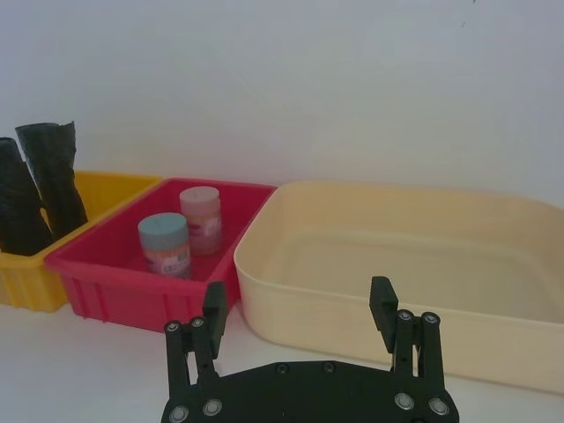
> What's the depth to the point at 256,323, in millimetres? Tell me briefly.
Measured from the camera, the point at 256,323 is 320 mm away.
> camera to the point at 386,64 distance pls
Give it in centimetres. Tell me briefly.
The estimated depth of the point at 386,64 from the camera is 45.5 cm.
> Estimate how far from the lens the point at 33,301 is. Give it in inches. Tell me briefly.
The point at 33,301 sits 14.1 in from the camera.
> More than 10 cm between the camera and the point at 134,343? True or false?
True.
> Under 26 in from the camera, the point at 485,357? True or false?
True.
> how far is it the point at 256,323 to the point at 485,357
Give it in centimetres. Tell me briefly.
As the crow flies, the point at 256,323 to the point at 485,357 is 18.9 cm.
